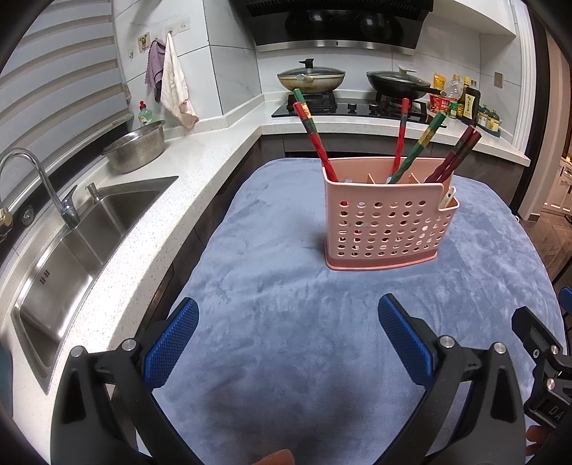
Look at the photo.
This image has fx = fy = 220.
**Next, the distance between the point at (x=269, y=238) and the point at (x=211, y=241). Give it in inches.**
4.5

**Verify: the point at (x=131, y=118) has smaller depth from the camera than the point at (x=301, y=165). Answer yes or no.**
no

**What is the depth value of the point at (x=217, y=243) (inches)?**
15.3

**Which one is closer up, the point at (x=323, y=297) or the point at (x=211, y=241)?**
point at (x=323, y=297)

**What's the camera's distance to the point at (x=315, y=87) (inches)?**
31.2

